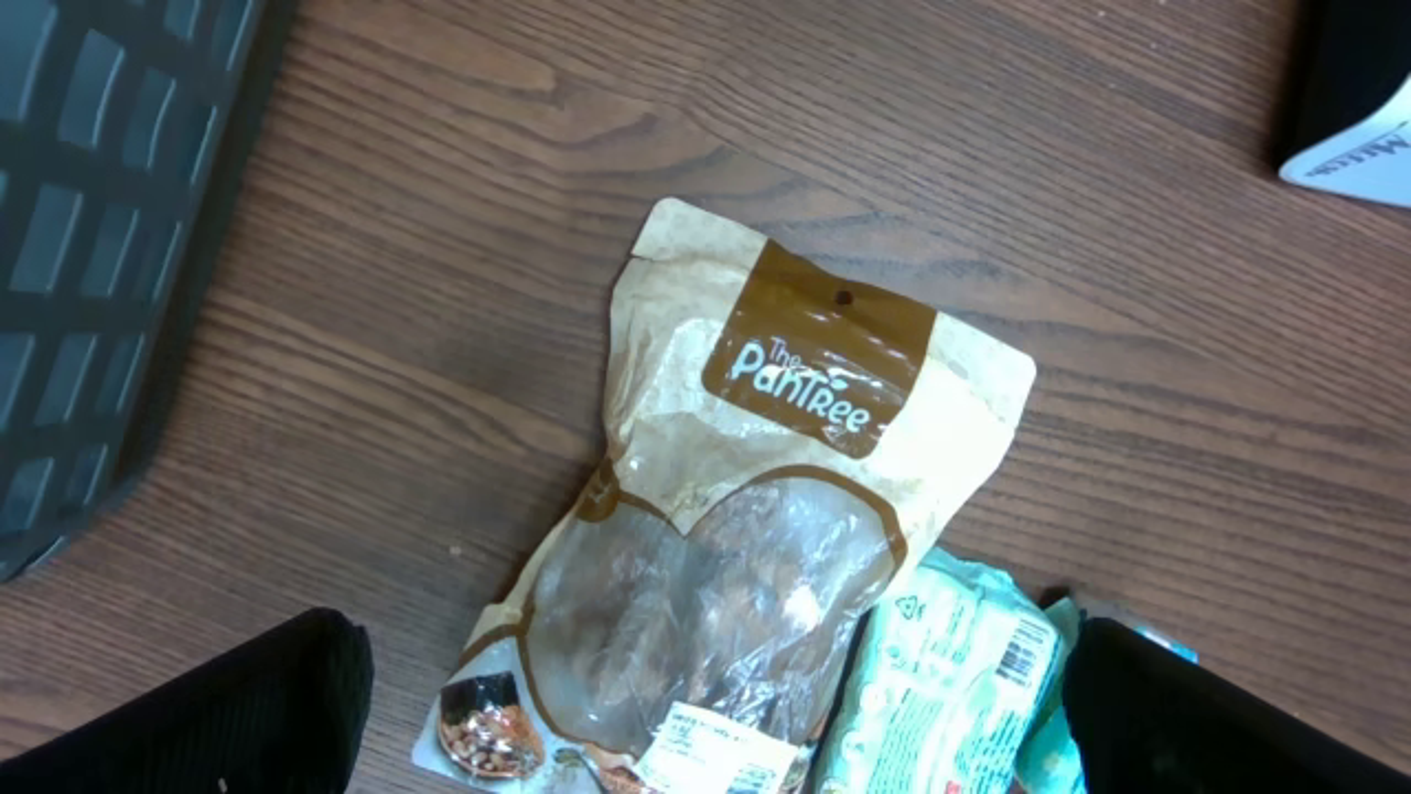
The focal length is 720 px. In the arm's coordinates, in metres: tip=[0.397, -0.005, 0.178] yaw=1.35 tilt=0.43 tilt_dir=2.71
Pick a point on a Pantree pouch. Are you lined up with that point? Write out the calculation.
Pantree pouch: at (816, 404)
Spot straight below the gripper: (663, 483)
Gap right in the image ≈ 0.054 m
Gap up in the image ≈ 0.026 m
Image right, in the arm's axes = (cos(yaw), sin(yaw)) = (cos(1.35), sin(1.35)) = (0.219, 0.976)
Image up, in the arm's axes = (-sin(yaw), cos(yaw)) = (-0.976, 0.219)
Move = gap right × image right + gap up × image up = 0.054 × (0.219, 0.976) + 0.026 × (-0.976, 0.219) = (-0.014, 0.058) m
Goal = tip + move = (0.397, -0.005) + (-0.014, 0.058) = (0.383, 0.053) m
Distance to move = √((-0.014)² + 0.058²) = 0.060 m
Lined up (within 0.02 m)? 0.060 ≥ 0.02, so no
